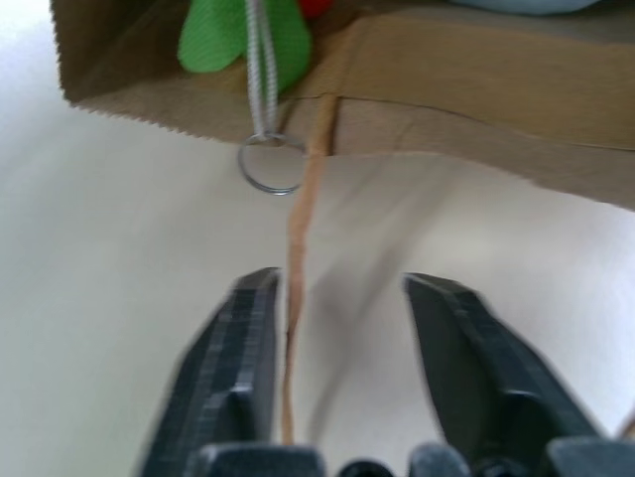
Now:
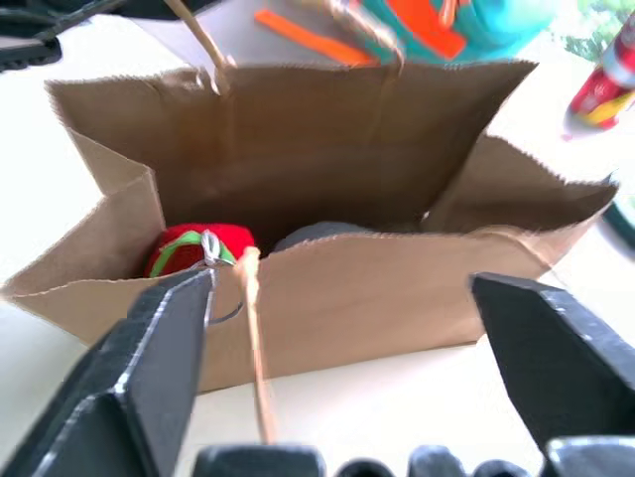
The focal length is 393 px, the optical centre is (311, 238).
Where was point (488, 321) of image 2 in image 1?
on the gripper
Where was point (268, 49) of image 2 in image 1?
out of view
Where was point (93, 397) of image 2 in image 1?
on the gripper
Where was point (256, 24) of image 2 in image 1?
out of view
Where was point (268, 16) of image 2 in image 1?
out of view
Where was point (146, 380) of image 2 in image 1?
on the gripper
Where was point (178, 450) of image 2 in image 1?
on the gripper
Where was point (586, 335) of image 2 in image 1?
on the gripper
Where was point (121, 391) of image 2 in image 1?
on the gripper
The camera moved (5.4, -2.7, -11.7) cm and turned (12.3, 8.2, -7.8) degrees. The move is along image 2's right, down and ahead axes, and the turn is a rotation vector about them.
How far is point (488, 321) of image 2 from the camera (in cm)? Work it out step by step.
In image 1: it moves with the camera, so can't triangulate
Estimated depth ~ 9.7 cm
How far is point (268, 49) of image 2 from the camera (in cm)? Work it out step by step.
In image 1: out of view, so can't triangulate
Estimated depth ~ 43.5 cm
